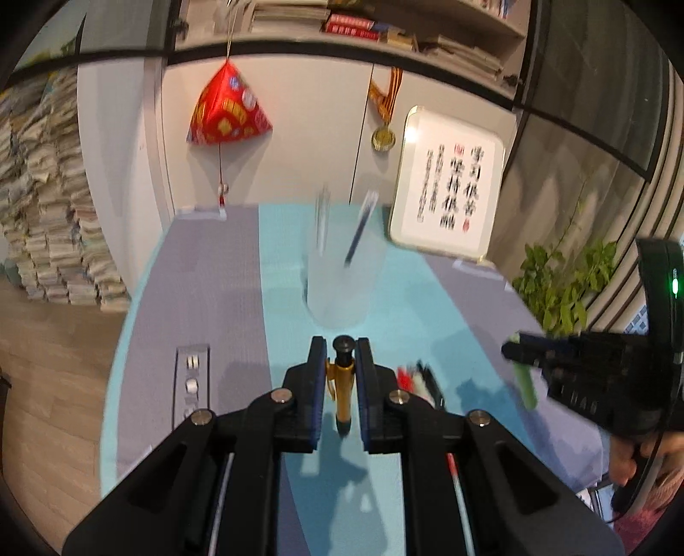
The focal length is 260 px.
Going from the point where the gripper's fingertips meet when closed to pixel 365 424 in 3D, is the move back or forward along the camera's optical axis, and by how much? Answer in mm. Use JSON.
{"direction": "back", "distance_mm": 61}

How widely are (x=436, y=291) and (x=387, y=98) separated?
0.503 metres

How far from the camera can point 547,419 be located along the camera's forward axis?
21.2 cm

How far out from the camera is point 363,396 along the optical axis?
0.082 meters

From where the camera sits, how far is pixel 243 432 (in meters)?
0.057

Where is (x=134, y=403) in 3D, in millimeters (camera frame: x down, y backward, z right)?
(121, -172, -203)

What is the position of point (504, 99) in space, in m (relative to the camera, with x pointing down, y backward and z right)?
(-0.588, -0.581, 0.523)

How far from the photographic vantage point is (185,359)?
0.738 ft

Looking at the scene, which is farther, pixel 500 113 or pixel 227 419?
pixel 500 113

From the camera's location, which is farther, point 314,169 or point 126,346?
point 314,169

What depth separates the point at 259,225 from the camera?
1.377ft

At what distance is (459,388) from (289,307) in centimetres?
21.5

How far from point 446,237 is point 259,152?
0.489 metres

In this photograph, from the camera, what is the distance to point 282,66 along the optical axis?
44.4cm

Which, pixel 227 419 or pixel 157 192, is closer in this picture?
pixel 227 419

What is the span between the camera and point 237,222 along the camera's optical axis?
1.372 feet

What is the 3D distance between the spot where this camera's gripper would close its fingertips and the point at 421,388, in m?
0.148

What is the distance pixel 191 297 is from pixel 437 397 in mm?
302

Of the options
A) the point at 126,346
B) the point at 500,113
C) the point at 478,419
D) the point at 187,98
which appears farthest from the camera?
the point at 500,113

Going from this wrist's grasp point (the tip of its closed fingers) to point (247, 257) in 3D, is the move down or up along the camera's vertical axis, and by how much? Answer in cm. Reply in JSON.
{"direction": "up", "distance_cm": 6.6}

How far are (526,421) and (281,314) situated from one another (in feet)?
1.039

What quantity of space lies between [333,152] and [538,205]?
0.688 meters

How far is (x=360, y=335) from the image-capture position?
0.287 metres

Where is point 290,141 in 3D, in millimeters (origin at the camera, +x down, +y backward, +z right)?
(-345, -582, -134)

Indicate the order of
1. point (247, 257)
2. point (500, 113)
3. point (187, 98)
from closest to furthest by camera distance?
point (247, 257)
point (187, 98)
point (500, 113)

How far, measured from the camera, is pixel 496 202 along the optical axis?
0.402 metres

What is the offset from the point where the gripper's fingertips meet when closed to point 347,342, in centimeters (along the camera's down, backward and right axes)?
(-0.7, 1.7, 0.2)
